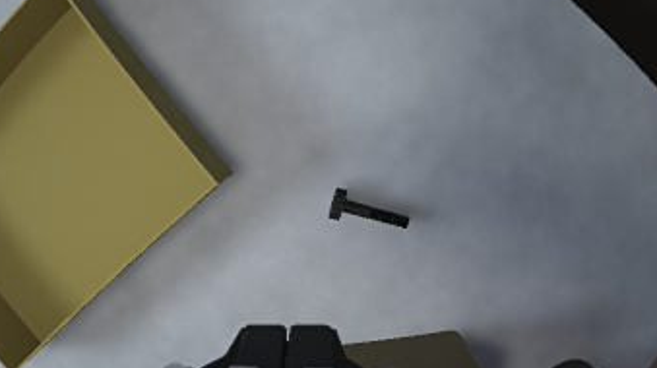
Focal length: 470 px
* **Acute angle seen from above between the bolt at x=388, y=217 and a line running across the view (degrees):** 16
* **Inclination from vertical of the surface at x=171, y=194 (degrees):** 90
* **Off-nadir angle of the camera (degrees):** 8
